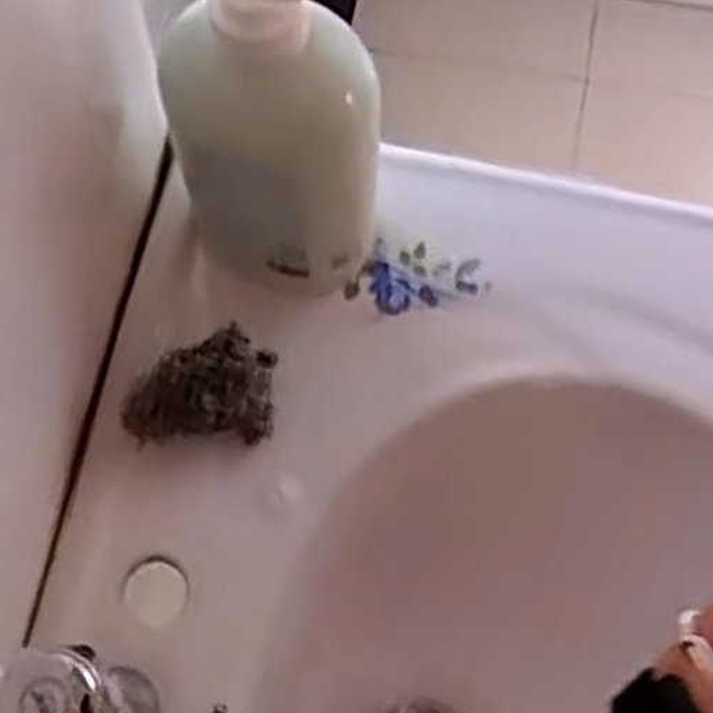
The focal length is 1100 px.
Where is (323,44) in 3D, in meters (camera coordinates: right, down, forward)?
(-0.013, -0.119, 0.421)

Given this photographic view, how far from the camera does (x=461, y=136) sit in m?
1.47

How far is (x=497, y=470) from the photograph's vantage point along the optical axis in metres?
0.54

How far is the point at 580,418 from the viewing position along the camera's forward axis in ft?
1.74

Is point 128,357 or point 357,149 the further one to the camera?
point 128,357

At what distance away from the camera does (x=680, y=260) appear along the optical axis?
1.843ft

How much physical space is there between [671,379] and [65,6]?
0.33m

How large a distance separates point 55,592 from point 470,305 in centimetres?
24.2

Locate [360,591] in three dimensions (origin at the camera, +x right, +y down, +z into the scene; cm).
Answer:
(0.2, 11.8, 55.1)

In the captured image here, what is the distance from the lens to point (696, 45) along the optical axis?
145.2cm

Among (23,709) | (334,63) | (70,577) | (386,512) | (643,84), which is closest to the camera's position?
(23,709)

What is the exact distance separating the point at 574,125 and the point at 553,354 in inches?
38.78

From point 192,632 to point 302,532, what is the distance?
2.71 inches

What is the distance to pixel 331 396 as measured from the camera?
1.748 ft

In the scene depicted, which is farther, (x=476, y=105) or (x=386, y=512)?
(x=476, y=105)

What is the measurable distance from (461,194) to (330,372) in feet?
0.38

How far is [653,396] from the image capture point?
0.54 m

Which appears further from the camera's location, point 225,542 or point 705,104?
point 705,104

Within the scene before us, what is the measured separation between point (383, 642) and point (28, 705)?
24.9 centimetres

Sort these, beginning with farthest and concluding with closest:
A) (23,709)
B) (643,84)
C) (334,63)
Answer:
(643,84) → (334,63) → (23,709)

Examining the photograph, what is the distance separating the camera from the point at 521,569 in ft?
1.81

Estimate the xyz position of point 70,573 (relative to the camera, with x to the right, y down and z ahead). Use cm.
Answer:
(-12.9, 9.8, 48.8)

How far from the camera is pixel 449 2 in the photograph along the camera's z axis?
1.53m
